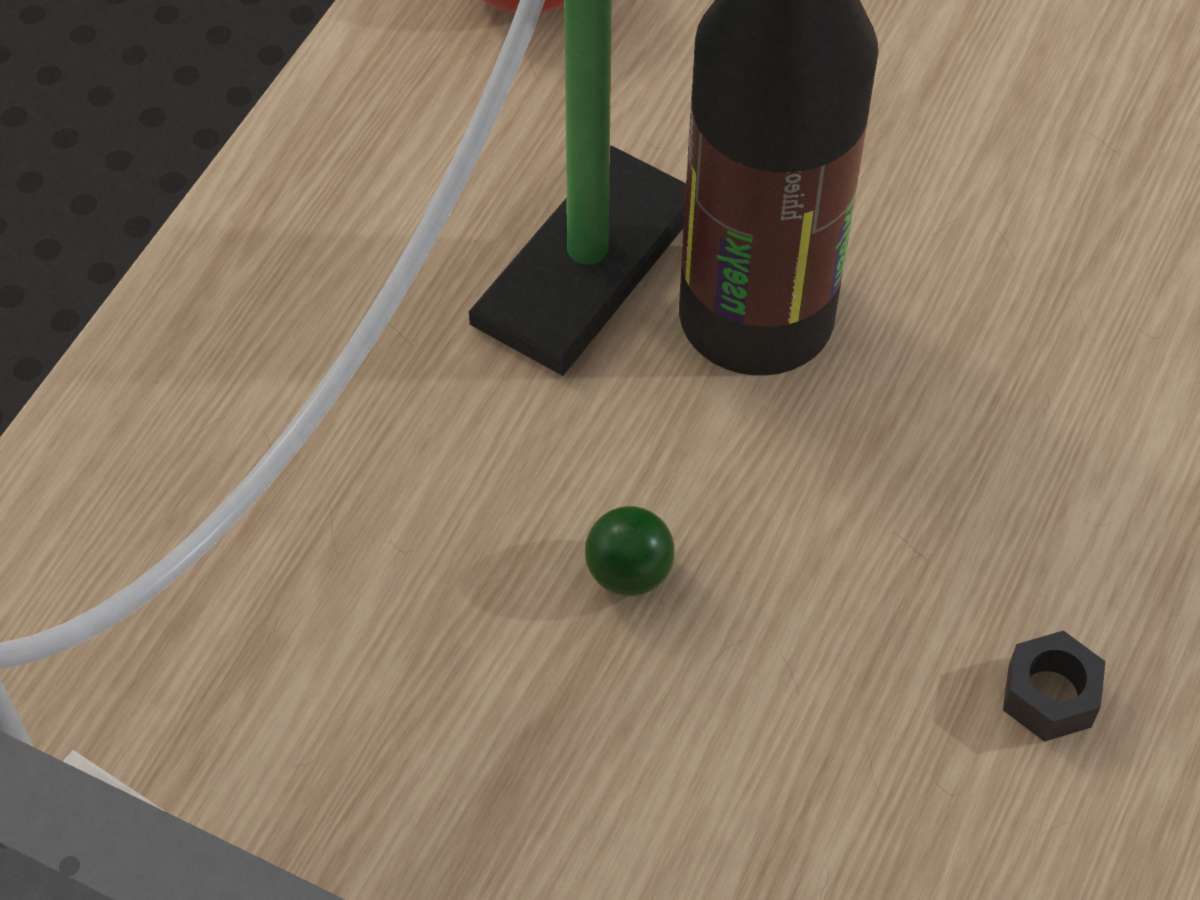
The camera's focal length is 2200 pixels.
- Looking at this photo, what's the depth of the point at 705,282? Round it.
- 100 cm
- Which of the two, the point at 259,487 or the point at 606,200, is further from the camera?
- the point at 606,200
- Camera-to-ball seen at 629,551 range? Round it.
- 95 cm
- From the ball seen at 629,551, how far is the nut seen at 1064,663? Round it.
- 19 cm
- Give the depth of the nut seen at 1064,663 relative to the camera. Round it.
- 95 cm
